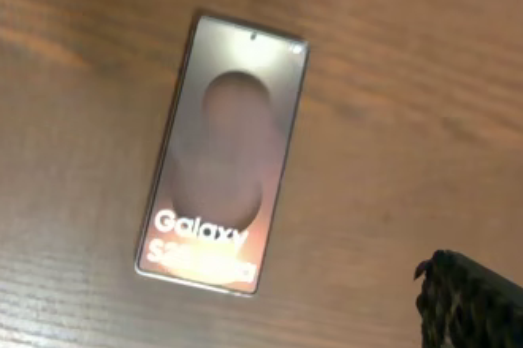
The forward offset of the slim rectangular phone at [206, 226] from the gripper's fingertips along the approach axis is 176mm.
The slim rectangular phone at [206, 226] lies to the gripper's right.
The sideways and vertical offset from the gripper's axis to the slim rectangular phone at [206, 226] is 12mm right and 136mm down.
